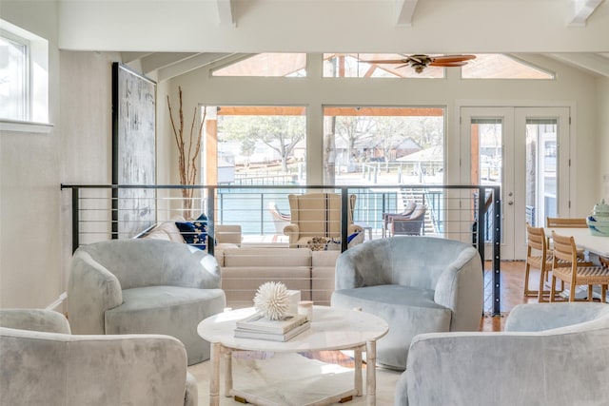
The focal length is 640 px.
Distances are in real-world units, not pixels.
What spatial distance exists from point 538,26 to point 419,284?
2.38m

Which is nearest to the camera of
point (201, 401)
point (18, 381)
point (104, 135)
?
point (18, 381)

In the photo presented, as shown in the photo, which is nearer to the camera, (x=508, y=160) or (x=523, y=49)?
(x=523, y=49)

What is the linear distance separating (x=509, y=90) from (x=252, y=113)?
11.5 ft

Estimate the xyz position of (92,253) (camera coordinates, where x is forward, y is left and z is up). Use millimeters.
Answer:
(4000, 1321, -315)

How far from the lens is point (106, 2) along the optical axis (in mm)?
4941

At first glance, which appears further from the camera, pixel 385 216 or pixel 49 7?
pixel 385 216

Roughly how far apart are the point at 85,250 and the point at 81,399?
2.18 metres

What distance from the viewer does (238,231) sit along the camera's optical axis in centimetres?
782

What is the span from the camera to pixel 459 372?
80.4 inches

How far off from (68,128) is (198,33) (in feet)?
4.12

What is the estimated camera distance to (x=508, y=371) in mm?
2016

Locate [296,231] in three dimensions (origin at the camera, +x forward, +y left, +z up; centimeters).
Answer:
(775, 10, -34)

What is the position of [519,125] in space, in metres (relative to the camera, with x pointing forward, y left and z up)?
(8.70, -2.91, 1.05)

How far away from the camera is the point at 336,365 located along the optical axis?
3.73 meters

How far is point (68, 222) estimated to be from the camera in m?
5.04

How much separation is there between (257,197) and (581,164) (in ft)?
14.6

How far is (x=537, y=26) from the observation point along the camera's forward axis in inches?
198

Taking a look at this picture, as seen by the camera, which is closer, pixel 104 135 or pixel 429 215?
pixel 104 135

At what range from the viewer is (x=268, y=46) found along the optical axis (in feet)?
16.5

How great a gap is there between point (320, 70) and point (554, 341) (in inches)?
277

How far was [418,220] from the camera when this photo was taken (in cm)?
830

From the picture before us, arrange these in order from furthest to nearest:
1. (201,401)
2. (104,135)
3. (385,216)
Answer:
(385,216) > (104,135) > (201,401)
